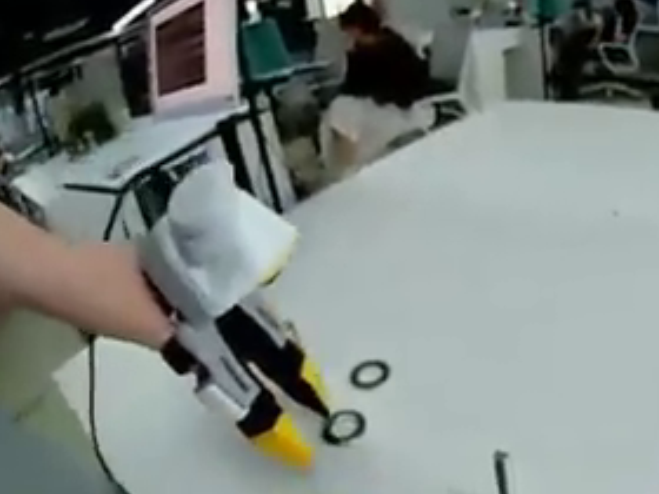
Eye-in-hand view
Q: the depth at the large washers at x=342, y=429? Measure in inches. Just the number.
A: 14.6
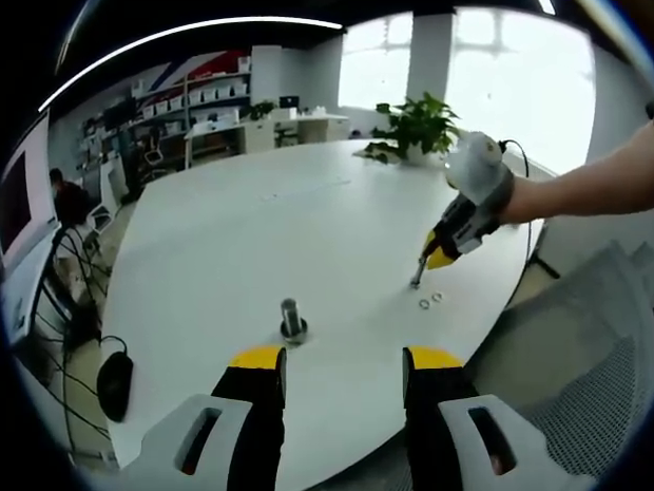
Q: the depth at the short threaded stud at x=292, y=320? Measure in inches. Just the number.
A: 9.8
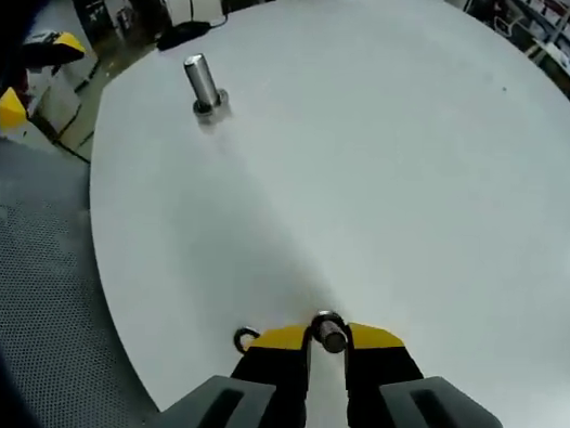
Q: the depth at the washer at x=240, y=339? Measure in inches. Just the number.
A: 5.2
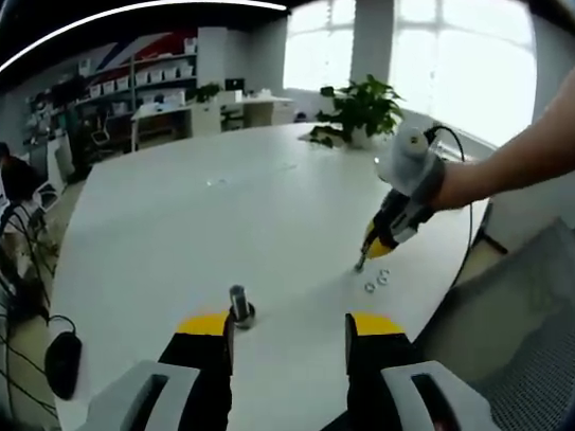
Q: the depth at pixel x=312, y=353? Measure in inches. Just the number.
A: 9.6
